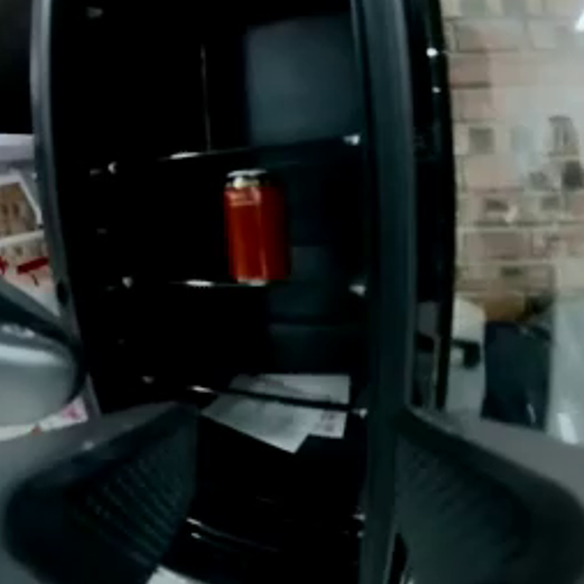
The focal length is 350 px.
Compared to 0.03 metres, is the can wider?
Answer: Yes
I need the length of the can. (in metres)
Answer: 0.113
